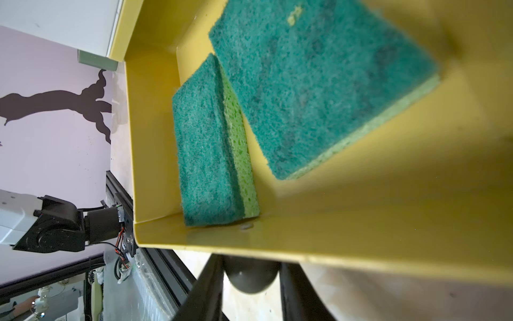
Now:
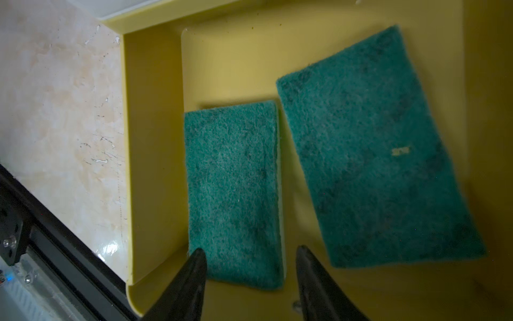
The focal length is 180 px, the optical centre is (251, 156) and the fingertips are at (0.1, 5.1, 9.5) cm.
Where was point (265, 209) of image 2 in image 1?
[216, 145]
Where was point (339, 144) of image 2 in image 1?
[252, 50]
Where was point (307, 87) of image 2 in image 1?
[225, 23]
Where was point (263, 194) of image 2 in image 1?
[214, 133]
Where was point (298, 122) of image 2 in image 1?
[224, 54]
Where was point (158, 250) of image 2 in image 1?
[159, 204]
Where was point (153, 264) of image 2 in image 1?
[155, 215]
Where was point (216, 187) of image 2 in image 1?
[190, 142]
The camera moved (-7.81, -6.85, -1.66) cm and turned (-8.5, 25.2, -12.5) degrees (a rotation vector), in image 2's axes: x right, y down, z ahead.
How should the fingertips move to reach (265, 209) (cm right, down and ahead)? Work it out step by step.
Same point in image 1: (216, 145)
Lens distortion: small
Corrected for the turn = (216, 145) rotated by (8.5, -25.2, 12.5) degrees = (125, 93)
Parallax in x = 125 - 265 = -140 px
Pixels from centre = 125 - 251 = -126 px
Depth = (focal length * move right - pixels from centre * move ahead) / parallax = (180 * (-7.81) - (-126) * (-1.66)) / (-140) = (-1405.8 - 209.16) / (-140) = -1614.96 / (-140) = 11.5 cm
Right of the camera ~ 0.9 cm
Down from the camera ~ 3.2 cm
Offset = (right, down, depth) - fingertips = (0.9, 3.2, 11.5) - (0.1, 5.1, 9.5) = (0.8, -1.9, 2.0) cm
Is that point where the fingertips would close? no
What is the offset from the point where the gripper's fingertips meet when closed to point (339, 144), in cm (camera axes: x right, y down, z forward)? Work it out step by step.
Same point in image 1: (252, 50)
Lens distortion: small
Corrected for the turn = (252, 50) rotated by (8.5, -25.2, 12.5) degrees = (196, -6)
Parallax in y = -6 - 144 = -150 px
Pixels from centre = -6 - 156 = -162 px
Depth = (focal length * move down - pixels from centre * move ahead) / parallax = (180 * (-6.85) - (-162) * (-1.66)) / (-150) = (-1233 - 268.92) / (-150) = -1501.92 / (-150) = 10.0 cm
Right of the camera = (x - centre x) * depth / focal length = (339 - 251) * 10.0 / 180 = 4.9 cm
Down from the camera = (y - centre y) * depth / focal length = (144 - 156) * 10.0 / 180 = -0.7 cm
Offset = (right, down, depth) - fingertips = (4.9, -0.7, 10.0) - (0.1, 5.1, 9.5) = (4.8, -5.8, 0.5) cm
Is that point where the fingertips would close? no
